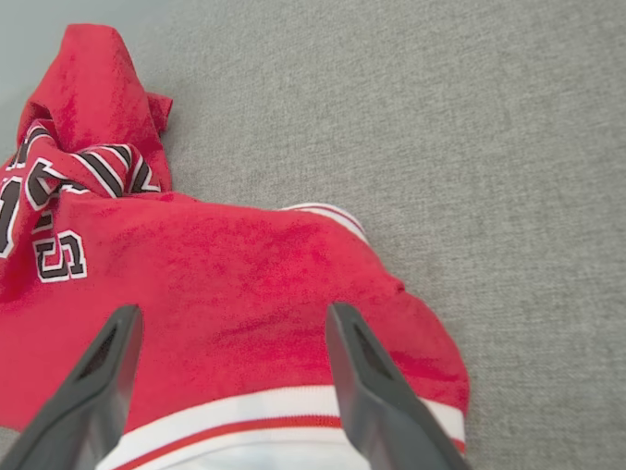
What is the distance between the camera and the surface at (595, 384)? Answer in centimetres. 12.8 cm
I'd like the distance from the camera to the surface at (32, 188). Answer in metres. 0.186 m
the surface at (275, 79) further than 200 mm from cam yep
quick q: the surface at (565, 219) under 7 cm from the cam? nope
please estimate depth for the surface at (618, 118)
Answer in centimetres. 15.7 cm
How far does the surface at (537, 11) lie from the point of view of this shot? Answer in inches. 7.5 in
